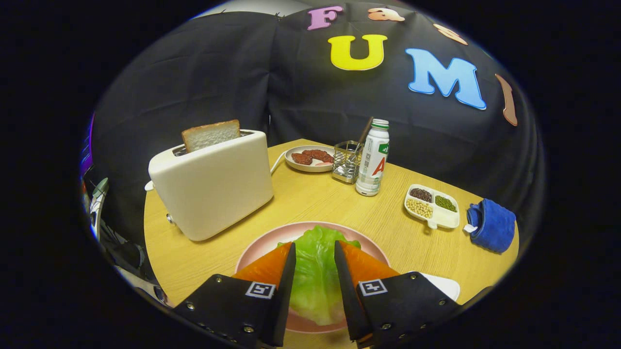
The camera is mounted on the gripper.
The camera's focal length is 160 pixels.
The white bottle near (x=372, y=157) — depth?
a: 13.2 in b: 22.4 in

a

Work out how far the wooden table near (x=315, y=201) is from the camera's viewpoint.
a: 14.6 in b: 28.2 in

a

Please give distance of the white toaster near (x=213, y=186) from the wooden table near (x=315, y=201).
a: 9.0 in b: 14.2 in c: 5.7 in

a

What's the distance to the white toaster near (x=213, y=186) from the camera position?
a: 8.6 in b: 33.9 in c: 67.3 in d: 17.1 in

a

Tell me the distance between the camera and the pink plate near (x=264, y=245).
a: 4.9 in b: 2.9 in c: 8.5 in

c

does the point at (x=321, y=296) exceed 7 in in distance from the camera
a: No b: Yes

a

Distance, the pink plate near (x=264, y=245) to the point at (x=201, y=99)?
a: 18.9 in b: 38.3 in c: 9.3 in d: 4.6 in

b

